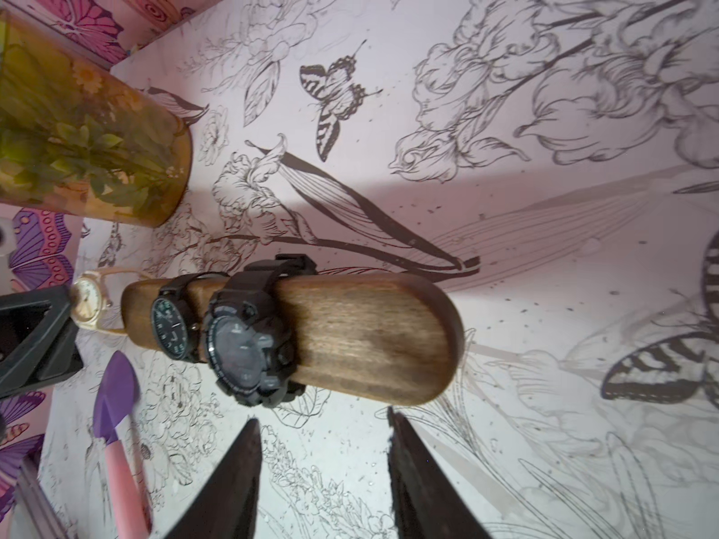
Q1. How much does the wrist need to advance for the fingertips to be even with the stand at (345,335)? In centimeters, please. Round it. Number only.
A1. 4

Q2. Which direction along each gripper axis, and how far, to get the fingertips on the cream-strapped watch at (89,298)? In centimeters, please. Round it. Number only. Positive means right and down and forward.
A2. [-17, 3, 12]

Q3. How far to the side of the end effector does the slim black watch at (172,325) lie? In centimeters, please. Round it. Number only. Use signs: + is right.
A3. -9

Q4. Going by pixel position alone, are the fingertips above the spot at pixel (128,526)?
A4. yes

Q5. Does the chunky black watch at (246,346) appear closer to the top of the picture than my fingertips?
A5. yes

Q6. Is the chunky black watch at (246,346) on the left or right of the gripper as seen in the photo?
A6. left

